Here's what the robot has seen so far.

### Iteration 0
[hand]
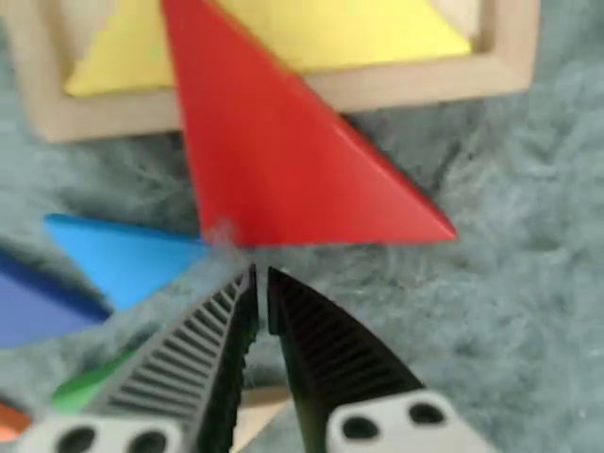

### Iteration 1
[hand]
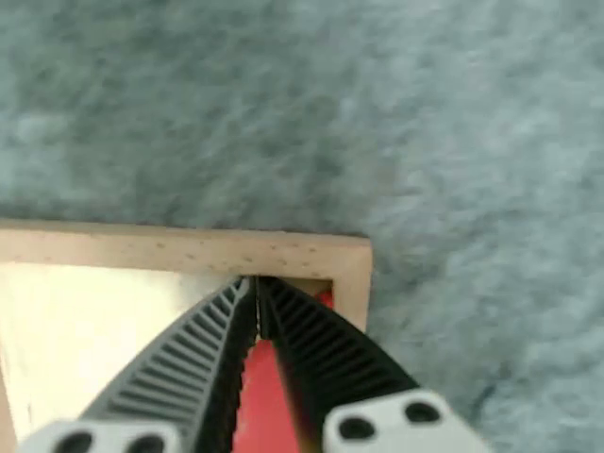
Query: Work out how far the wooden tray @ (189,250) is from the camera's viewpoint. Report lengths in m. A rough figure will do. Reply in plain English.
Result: I'd say 0.11 m.
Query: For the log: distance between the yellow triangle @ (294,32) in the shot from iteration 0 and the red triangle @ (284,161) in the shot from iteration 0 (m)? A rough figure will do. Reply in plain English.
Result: I get 0.03 m.
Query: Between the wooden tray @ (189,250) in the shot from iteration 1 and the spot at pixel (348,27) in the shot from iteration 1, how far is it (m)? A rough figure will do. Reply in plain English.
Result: ~0.07 m
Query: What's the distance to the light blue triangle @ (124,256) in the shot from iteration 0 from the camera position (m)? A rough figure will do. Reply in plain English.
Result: Roughly 0.12 m.
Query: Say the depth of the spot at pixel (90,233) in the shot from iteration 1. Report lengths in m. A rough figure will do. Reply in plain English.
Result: 0.11 m from the camera.
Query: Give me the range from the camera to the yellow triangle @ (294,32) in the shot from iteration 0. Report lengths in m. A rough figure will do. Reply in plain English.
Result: Somewhere near 0.10 m.
